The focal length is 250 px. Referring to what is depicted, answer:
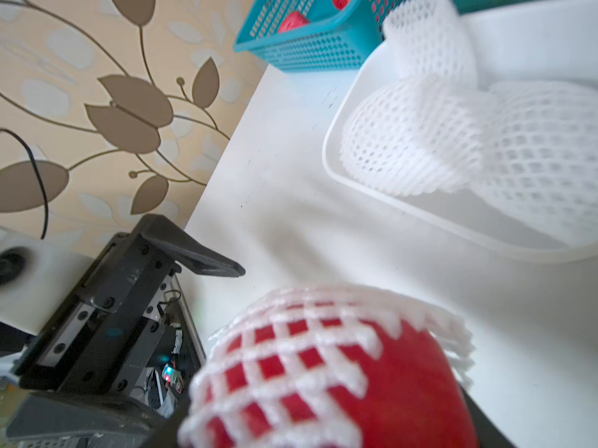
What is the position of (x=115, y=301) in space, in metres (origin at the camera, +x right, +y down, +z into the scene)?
(-0.135, 0.053, 0.202)

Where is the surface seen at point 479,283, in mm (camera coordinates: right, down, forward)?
(142, 44, 185)

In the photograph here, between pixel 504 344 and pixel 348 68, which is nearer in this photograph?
pixel 504 344

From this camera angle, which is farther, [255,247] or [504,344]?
[255,247]

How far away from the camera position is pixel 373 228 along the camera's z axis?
10.45 inches

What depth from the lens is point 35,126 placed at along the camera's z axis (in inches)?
21.10

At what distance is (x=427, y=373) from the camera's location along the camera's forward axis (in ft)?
0.205

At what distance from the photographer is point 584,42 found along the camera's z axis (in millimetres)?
148

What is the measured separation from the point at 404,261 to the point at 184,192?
65.8 cm

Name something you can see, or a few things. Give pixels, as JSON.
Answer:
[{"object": "net", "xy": [289, 349]}, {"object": "apple", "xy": [393, 388]}]

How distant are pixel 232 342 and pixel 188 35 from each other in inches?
28.37

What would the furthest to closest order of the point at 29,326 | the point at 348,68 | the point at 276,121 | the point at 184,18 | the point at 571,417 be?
the point at 184,18 → the point at 276,121 → the point at 348,68 → the point at 29,326 → the point at 571,417

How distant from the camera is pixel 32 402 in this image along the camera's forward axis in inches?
5.90

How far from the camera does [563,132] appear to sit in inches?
4.76

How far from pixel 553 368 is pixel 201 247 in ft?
0.871

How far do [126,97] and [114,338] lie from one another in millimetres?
563

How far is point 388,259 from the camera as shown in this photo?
24.4 centimetres

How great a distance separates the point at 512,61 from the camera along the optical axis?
192mm
